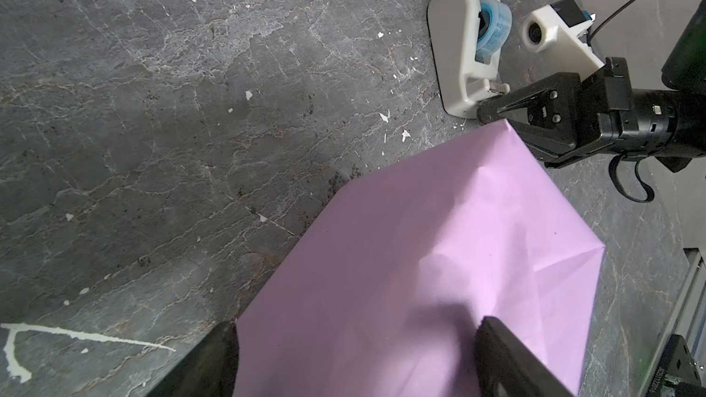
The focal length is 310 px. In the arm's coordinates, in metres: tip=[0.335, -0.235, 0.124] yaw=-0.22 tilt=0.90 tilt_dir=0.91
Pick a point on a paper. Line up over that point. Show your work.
Paper: at (419, 260)
Spot straight below the gripper: (354, 343)
Error right in the picture ~ 0.013 m
Error up in the picture ~ 0.021 m
Picture right, in the arm's axes = (cos(yaw), sin(yaw)) = (cos(-0.22), sin(-0.22)) = (0.976, -0.218)
Picture up, in the arm's axes = (-sin(yaw), cos(yaw)) = (0.218, 0.976)
Move = error right * picture right + error up * picture up = 0.013 * (0.976, -0.218) + 0.021 * (0.218, 0.976) = (0.017, 0.018) m
Goal = tip + move = (0.335, -0.235) + (0.017, 0.018) = (0.352, -0.217) m
Length of the move = sqrt(0.017**2 + 0.018**2) = 0.025 m
Lined up before moving (within 0.02 m)? 0.025 >= 0.02, so no
